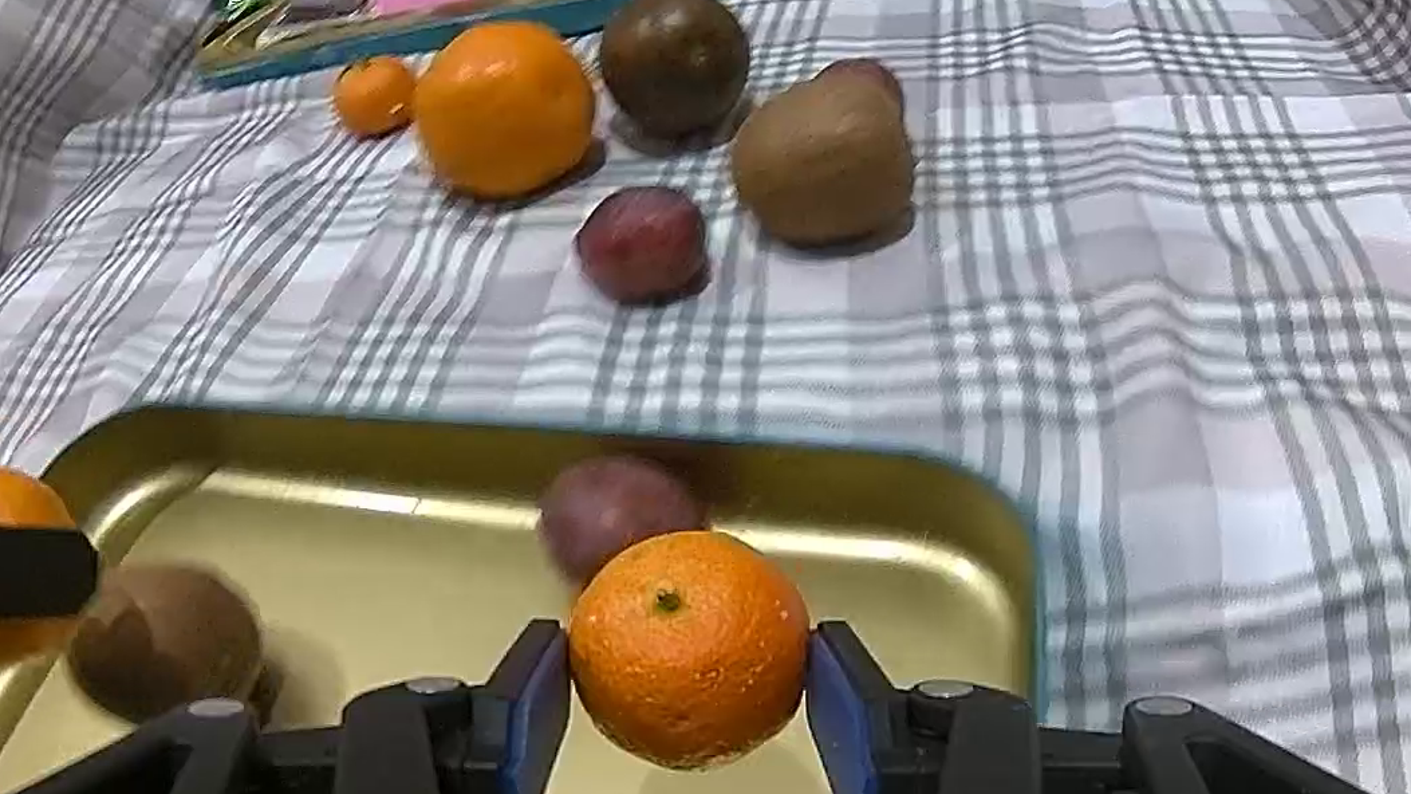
Between the plum seen at (603, 504) and the kiwi seen at (819, 160), the object deeper in the scene is the kiwi.
The grey plaid sheet seen at (1325, 274) appears at a camera distance of 0.263 m.
To grasp the kiwi seen at (819, 160), the gripper must open about 0.057 m.
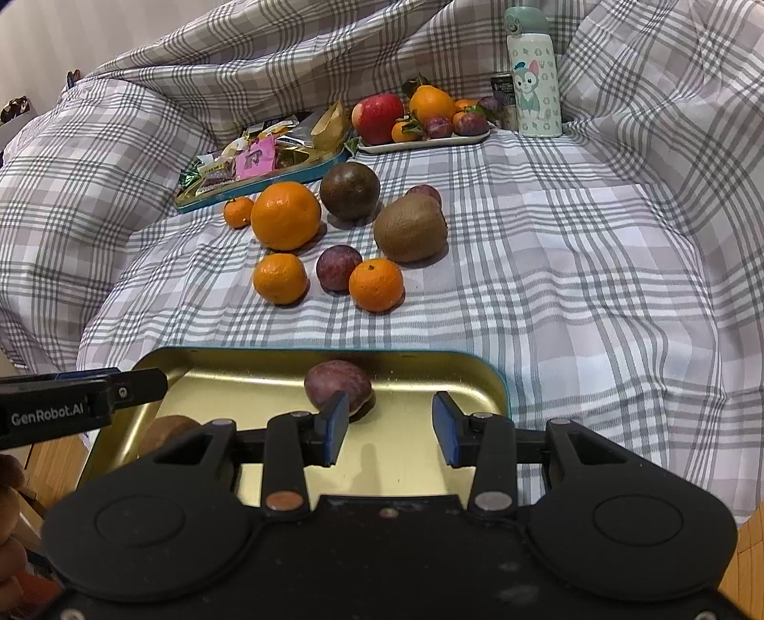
Between the white plate seen at (454, 140) and the plum seen at (338, 261), the object deeper in the scene is the white plate.
The kiwi seen at (409, 229) appears at a camera distance of 0.266 m.
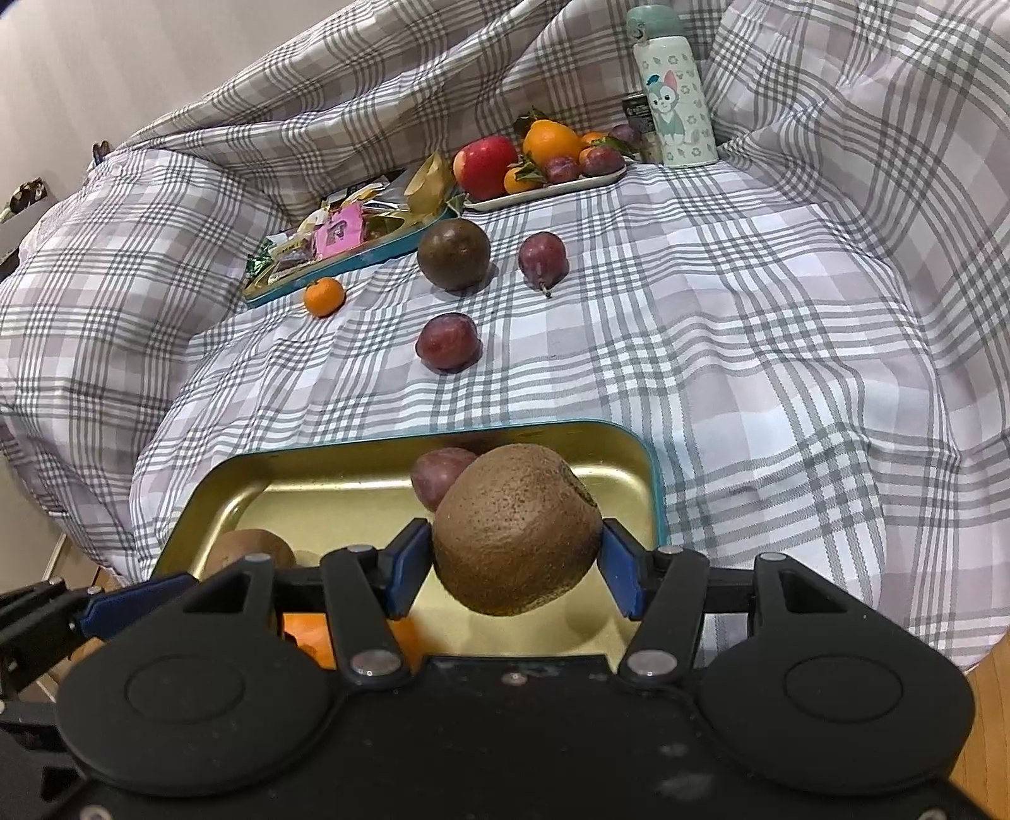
Between the plum seen at (433, 474) and the kiwi seen at (517, 528), the object deeper in the scene is the plum.
The grey plaid sheet seen at (794, 311) appears at a camera distance of 0.242 m.
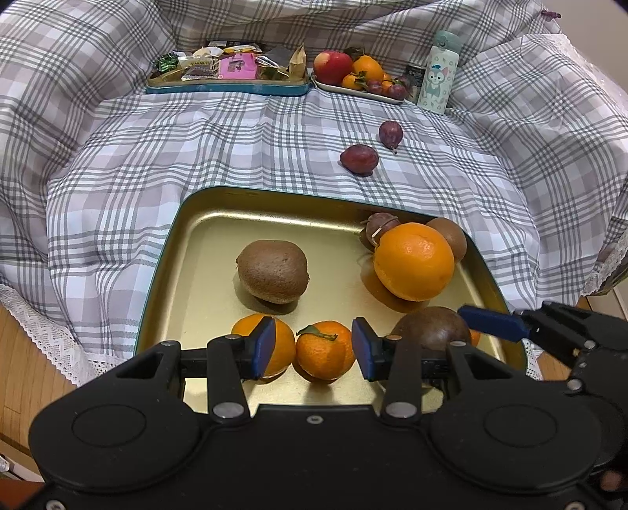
Between the plaid bedspread seen at (526, 162) and the kiwi seen at (271, 268), the object deeper in the scene is the plaid bedspread.
